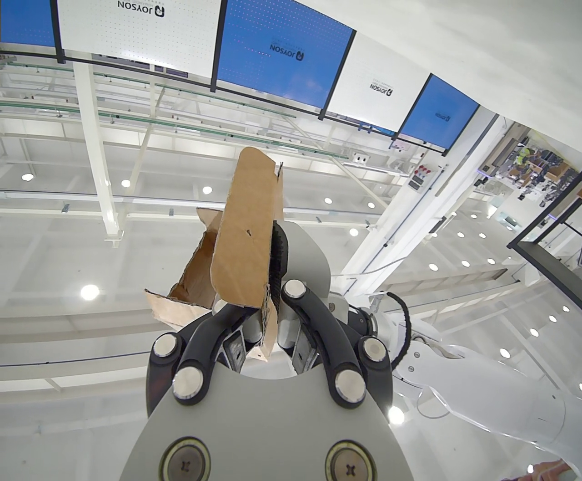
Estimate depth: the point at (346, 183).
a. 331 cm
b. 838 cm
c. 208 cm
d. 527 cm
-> d.
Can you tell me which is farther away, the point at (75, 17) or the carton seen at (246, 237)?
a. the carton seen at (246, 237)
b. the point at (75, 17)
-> b.
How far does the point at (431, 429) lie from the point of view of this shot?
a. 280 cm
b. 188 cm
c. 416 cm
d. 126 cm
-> a.
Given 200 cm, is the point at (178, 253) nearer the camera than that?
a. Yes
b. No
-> b.
